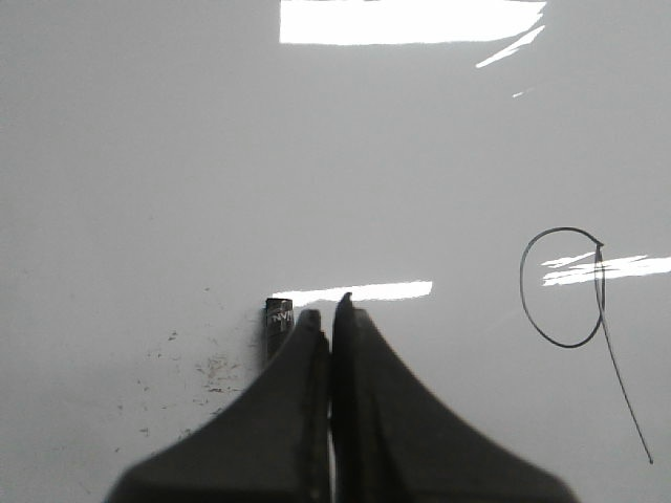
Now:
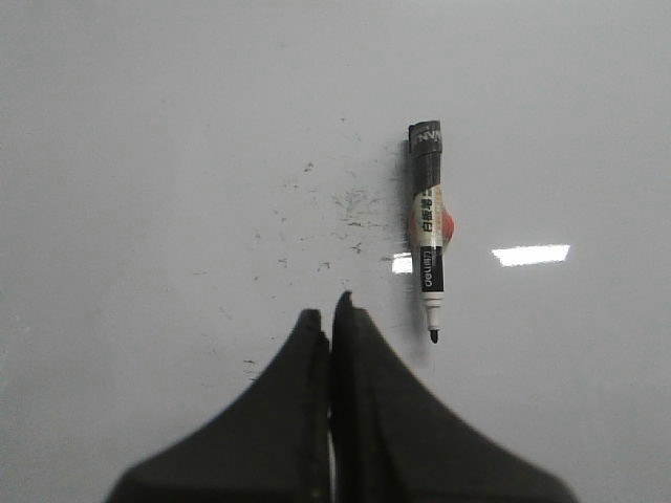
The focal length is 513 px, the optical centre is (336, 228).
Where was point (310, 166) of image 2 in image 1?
[175, 334]
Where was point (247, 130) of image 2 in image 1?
[113, 301]
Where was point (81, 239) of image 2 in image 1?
out of view
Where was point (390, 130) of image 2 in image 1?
[250, 299]
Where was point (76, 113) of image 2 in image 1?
out of view
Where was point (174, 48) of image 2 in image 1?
[38, 219]
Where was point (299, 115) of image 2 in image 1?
[165, 286]
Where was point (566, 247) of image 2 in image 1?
hidden
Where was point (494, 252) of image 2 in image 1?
hidden
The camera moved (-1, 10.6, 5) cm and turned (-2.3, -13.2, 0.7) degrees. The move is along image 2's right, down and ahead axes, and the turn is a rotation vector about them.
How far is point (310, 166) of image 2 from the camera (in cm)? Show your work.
In image 1: (175, 334)
Lens distortion: small
With the camera's turn undone = (175, 334) rotated by (2.3, 13.2, -0.7) degrees = (300, 310)
Disparity in y = 310 - 166 = 144 px
Pixels from centre = 310 - 228 = 82 px
Depth = (focal length × move down - pixels from centre × move ahead) / disparity = (513 × 10.6 - 82 × 5) / 144 = (5437.8 - 410) / 144 = 5027.8 / 144 = 34.9 cm
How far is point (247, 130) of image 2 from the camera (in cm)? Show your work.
In image 1: (113, 301)
Lens distortion: small
With the camera's turn undone = (113, 301) rotated by (2.3, 13.2, -0.7) degrees = (244, 278)
Disparity in y = 278 - 130 = 148 px
Pixels from centre = 278 - 228 = 50 px
Depth = (focal length × move down - pixels from centre × move ahead) / disparity = (513 × 10.6 - 50 × 5) / 148 = (5437.8 - 250) / 148 = 5187.8 / 148 = 35.1 cm
